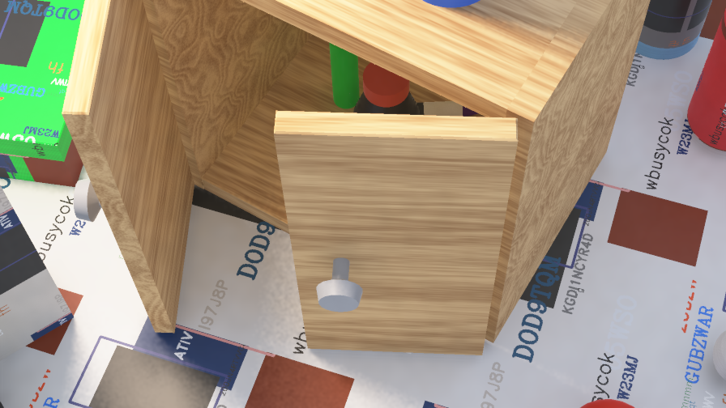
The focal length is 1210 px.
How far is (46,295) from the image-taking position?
825 millimetres

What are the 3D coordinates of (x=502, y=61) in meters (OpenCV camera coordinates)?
(0.072, -0.074, 0.626)

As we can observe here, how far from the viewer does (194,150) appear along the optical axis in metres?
0.873

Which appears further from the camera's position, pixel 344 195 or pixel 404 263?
pixel 404 263

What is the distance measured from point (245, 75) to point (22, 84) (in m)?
0.166

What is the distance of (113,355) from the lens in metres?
0.853

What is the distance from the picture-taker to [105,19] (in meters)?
0.646

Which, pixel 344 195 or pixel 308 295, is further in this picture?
pixel 308 295

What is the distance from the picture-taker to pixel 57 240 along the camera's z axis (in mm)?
900

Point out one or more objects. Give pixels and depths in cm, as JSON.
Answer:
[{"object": "cylinder", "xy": [344, 77], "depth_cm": 89.8}]

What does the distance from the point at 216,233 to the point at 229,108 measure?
93 mm

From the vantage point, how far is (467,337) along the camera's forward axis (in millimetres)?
818

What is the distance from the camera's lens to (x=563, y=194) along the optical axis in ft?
2.701

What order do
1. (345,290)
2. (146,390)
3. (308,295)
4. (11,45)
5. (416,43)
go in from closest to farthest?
(416,43) < (345,290) < (308,295) < (146,390) < (11,45)

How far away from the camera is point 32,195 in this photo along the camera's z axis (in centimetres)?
92.0

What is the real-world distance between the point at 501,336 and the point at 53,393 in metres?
0.316

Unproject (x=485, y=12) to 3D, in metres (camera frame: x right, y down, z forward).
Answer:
(0.065, -0.102, 0.642)

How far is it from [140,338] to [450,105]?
289 mm
